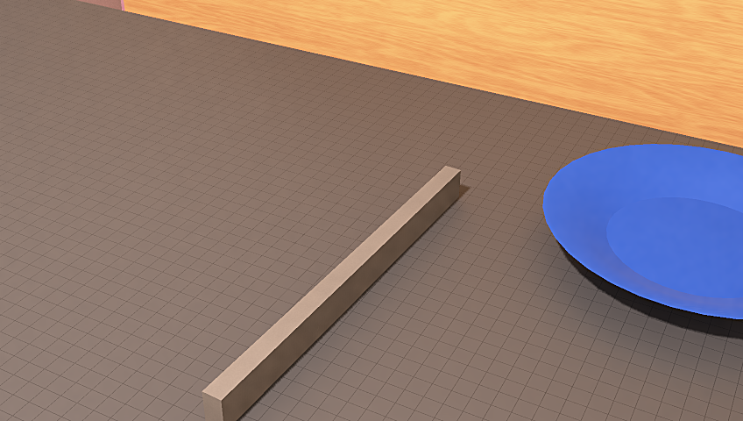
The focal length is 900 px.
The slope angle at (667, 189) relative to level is 23°.
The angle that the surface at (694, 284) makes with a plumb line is 90°.
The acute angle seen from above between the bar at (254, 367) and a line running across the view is 59°.
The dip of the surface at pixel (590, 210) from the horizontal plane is 23°.
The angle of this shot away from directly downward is 58°.
